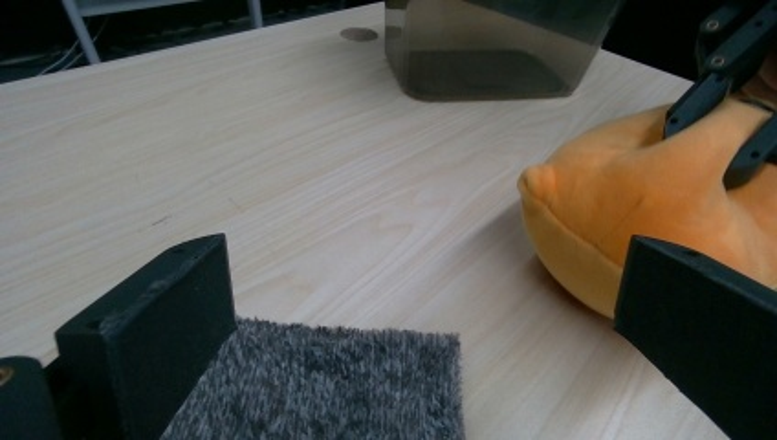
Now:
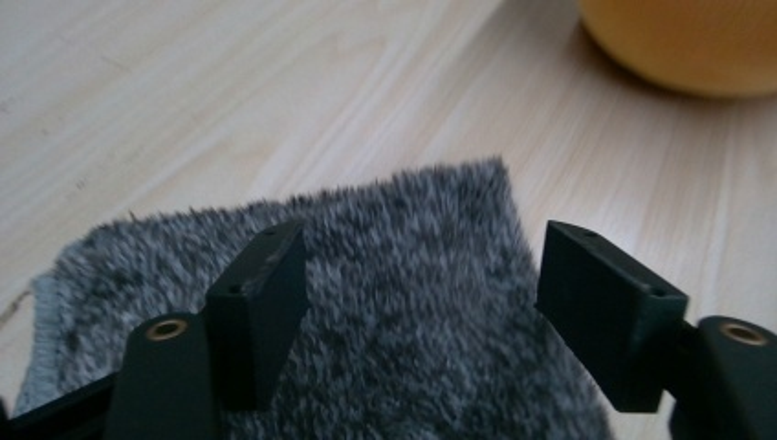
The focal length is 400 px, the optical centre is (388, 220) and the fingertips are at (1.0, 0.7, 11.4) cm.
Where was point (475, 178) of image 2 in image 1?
[434, 345]
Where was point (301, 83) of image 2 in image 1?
[348, 244]
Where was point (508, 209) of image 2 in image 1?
[452, 371]
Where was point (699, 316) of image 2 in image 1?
out of view
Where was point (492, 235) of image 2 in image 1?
[437, 386]
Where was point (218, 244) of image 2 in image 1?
[266, 346]
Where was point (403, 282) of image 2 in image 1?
[369, 401]
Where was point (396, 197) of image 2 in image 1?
[381, 344]
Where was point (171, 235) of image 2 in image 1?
[241, 333]
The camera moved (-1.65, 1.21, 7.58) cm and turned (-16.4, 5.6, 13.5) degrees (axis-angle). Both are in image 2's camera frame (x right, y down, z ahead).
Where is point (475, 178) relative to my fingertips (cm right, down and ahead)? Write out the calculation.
Match in image 1: (434, 345)
Lens distortion: small
Without the rotation = (434, 345) rotated by (16.4, -5.6, -13.5) degrees = (407, 218)
Shift in x = 407 - 475 = -68 px
Pixels from centre = 407 - 388 = 19 px
Depth = (focal length * move right - pixels from centre * move ahead) / shift = (400 * (-1.65) - 19 * 7.58) / (-68) = (-660 - 144.02) / (-68) = -804.02 / (-68) = 11.8 cm
Right of the camera = (x - centre x) * depth / focal length = (475 - 388) * 11.8 / 400 = 2.6 cm
Down from the camera = (y - centre y) * depth / focal length = (178 - 220) * 11.8 / 400 = -1.2 cm
Offset = (right, down, depth) - fingertips = (2.6, -1.2, 11.8) - (1.0, 0.7, 11.4) = (1.6, -1.9, 0.4) cm
Between the fingers? maybe
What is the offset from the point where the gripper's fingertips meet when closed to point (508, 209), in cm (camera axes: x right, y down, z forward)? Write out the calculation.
Match in image 1: (452, 371)
Lens distortion: small
Without the rotation = (452, 371) rotated by (16.4, -5.6, -13.5) degrees = (428, 237)
Shift in x = 428 - 508 = -80 px
Pixels from centre = 428 - 388 = 40 px
Depth = (focal length * move right - pixels from centre * move ahead) / shift = (400 * (-1.65) - 40 * 7.58) / (-80) = (-660 - 303.2) / (-80) = -963.2 / (-80) = 12.0 cm
Right of the camera = (x - centre x) * depth / focal length = (508 - 388) * 12.0 / 400 = 3.6 cm
Down from the camera = (y - centre y) * depth / focal length = (209 - 220) * 12.0 / 400 = -0.3 cm
Offset = (right, down, depth) - fingertips = (3.6, -0.3, 12.0) - (1.0, 0.7, 11.4) = (2.6, -1.0, 0.6) cm
Between the fingers? maybe
